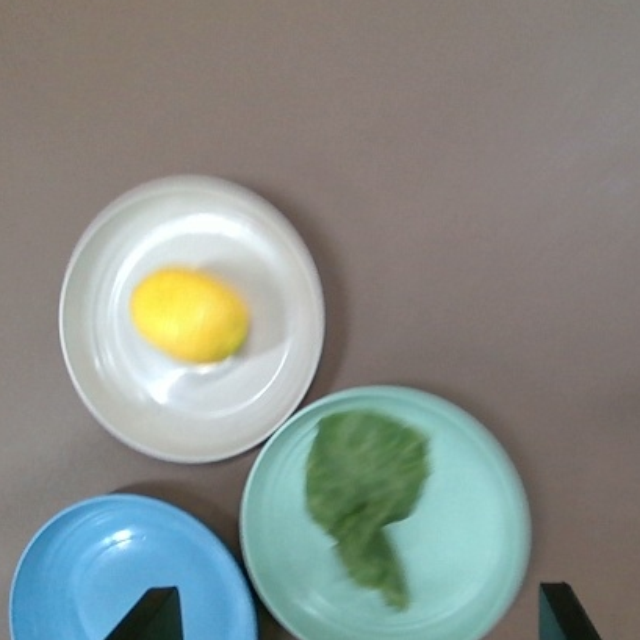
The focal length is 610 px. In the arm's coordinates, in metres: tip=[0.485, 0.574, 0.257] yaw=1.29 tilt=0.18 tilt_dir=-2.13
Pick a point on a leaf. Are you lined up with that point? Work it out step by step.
Leaf: pixel (368, 462)
Spot straight below the gripper: (446, 432)
Error right in the picture: about -0.054 m
Error up in the picture: about -0.020 m
Picture right, in the arm's axes = (cos(yaw), sin(yaw)) = (cos(1.29), sin(1.29)) = (0.277, 0.961)
Picture up, in the arm's axes = (-sin(yaw), cos(yaw)) = (-0.961, 0.277)
Move = error right * picture right + error up * picture up = -0.054 * (0.277, 0.961) + (-0.020) * (-0.961, 0.277) = (0.004, -0.057) m
Goal = tip + move = (0.485, 0.574) + (0.004, -0.057) = (0.489, 0.517) m
Length of the move = sqrt(0.004^2 + (-0.057)^2) = 0.057 m
Lined up (within 0.02 m)? 0.057 >= 0.02, so no
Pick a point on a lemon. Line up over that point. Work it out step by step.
Lemon: pixel (194, 316)
Spot straight below the gripper: (446, 432)
Error right in the picture: about -0.157 m
Error up in the picture: about 0.081 m
Picture right, in the arm's axes = (cos(yaw), sin(yaw)) = (cos(1.29), sin(1.29)) = (0.277, 0.961)
Picture up, in the arm's axes = (-sin(yaw), cos(yaw)) = (-0.961, 0.277)
Move = error right * picture right + error up * picture up = -0.157 * (0.277, 0.961) + 0.081 * (-0.961, 0.277) = (-0.121, -0.128) m
Goal = tip + move = (0.485, 0.574) + (-0.121, -0.128) = (0.364, 0.446) m
Length of the move = sqrt((-0.121)^2 + (-0.128)^2) = 0.176 m
Lined up before the move (within 0.02 m)? 0.176 >= 0.02, so no
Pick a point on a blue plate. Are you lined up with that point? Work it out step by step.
Blue plate: pixel (113, 546)
Spot straight below the gripper: (446, 432)
Error right in the picture: about -0.254 m
Error up in the picture: about -0.092 m
Picture right, in the arm's axes = (cos(yaw), sin(yaw)) = (cos(1.29), sin(1.29)) = (0.277, 0.961)
Picture up, in the arm's axes = (-sin(yaw), cos(yaw)) = (-0.961, 0.277)
Move = error right * picture right + error up * picture up = -0.254 * (0.277, 0.961) + (-0.092) * (-0.961, 0.277) = (0.018, -0.270) m
Goal = tip + move = (0.485, 0.574) + (0.018, -0.270) = (0.503, 0.304) m
Length of the move = sqrt(0.018^2 + (-0.270)^2) = 0.271 m
Lined up (within 0.02 m)? 0.271 >= 0.02, so no
